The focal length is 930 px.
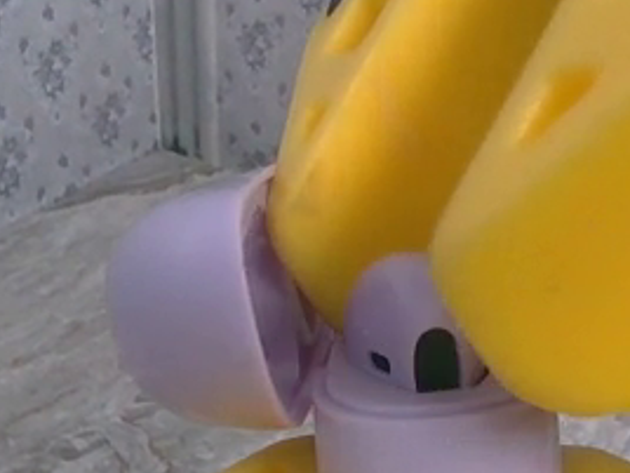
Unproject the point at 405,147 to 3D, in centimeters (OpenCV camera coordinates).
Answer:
(0.9, -0.9, 8.8)

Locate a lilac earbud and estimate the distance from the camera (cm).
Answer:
[414,347], 7.1 cm

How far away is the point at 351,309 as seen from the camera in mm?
77

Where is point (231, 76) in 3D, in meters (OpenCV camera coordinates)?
(-0.078, -0.153, 0.886)

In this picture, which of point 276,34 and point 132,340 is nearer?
point 132,340

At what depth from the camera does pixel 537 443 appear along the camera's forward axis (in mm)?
70

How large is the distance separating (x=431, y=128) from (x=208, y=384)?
0.033 m

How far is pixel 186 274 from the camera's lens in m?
0.073

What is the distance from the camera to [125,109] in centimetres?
86.1

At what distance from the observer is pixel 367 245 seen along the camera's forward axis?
0.086m

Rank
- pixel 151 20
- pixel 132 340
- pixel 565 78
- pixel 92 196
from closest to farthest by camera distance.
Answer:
pixel 565 78
pixel 132 340
pixel 92 196
pixel 151 20

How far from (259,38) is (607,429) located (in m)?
0.482

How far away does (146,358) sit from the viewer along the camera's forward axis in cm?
7.6

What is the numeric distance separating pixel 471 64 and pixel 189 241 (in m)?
0.035

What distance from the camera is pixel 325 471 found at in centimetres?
7.4

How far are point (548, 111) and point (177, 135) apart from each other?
880 mm

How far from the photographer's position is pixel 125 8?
2.703 feet
